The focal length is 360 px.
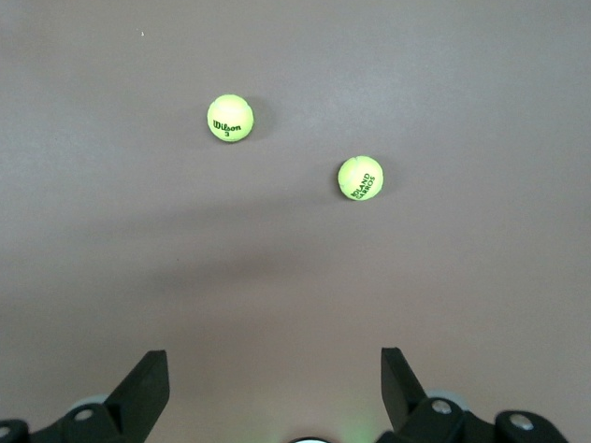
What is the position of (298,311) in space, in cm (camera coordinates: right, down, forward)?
(0.6, 16.0, 64.2)

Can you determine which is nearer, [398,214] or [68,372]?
[398,214]

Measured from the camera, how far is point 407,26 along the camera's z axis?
0.54 meters

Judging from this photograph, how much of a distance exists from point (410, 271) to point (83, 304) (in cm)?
58.4

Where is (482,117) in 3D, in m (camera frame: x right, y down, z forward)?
(0.296, -0.165, 0.566)

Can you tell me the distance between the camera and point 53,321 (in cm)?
65.8

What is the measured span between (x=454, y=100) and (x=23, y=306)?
821 millimetres

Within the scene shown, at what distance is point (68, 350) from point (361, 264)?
564 millimetres

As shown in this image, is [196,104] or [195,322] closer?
[196,104]

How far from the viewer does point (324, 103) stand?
1.864 ft

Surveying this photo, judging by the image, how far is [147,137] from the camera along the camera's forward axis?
23.07 inches

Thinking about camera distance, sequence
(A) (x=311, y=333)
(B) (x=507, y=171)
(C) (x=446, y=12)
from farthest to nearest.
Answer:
(A) (x=311, y=333), (B) (x=507, y=171), (C) (x=446, y=12)

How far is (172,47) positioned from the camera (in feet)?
1.82

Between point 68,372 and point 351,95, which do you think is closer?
point 351,95

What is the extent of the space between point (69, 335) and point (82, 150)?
34.0cm

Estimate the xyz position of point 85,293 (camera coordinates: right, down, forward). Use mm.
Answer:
(-376, 130, 645)

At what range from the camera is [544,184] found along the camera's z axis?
23.01 inches

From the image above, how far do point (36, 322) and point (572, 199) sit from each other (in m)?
0.96

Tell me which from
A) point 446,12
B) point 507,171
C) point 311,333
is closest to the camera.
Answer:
point 446,12

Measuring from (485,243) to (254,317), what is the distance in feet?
1.38

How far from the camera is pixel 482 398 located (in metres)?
0.67

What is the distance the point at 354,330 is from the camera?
64.8 centimetres

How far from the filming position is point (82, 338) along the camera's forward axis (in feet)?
2.18
